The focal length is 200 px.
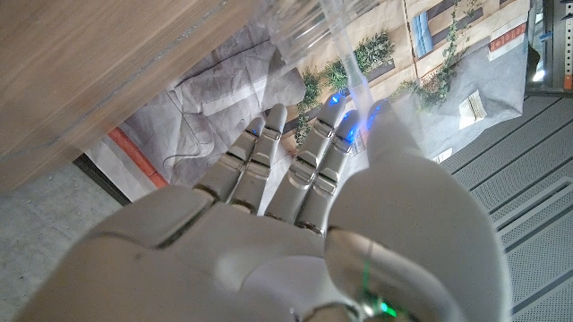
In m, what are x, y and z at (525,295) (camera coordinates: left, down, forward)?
(-1.168, 0.587, 0.991)

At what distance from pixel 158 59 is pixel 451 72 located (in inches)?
37.34

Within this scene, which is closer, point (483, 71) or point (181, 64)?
point (181, 64)

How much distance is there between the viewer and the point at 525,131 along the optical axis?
5.130 ft

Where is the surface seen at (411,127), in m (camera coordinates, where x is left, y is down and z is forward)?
(-0.477, -0.148, 0.784)

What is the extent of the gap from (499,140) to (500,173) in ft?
1.151

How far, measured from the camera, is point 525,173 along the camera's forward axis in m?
1.354

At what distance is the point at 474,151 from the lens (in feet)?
5.465

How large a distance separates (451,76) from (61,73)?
3.429 ft

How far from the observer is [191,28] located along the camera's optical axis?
1.192 feet

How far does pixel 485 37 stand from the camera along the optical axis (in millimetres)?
737

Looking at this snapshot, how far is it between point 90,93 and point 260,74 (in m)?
0.448

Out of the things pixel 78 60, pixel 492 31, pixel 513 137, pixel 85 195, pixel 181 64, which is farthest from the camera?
pixel 513 137

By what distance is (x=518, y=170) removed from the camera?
138.9 cm

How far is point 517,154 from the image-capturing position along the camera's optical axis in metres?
1.468

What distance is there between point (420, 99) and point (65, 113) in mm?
968

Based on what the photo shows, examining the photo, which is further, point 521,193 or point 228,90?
point 521,193

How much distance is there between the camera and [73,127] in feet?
1.295

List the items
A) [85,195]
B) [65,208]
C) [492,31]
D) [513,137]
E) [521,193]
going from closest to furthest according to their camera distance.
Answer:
[65,208] < [85,195] < [492,31] < [521,193] < [513,137]

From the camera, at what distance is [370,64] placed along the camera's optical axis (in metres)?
0.692

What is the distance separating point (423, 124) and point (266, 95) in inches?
24.32

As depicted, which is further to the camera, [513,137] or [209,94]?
[513,137]

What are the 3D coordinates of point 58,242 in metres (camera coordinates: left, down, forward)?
(0.599, 0.179, 0.515)
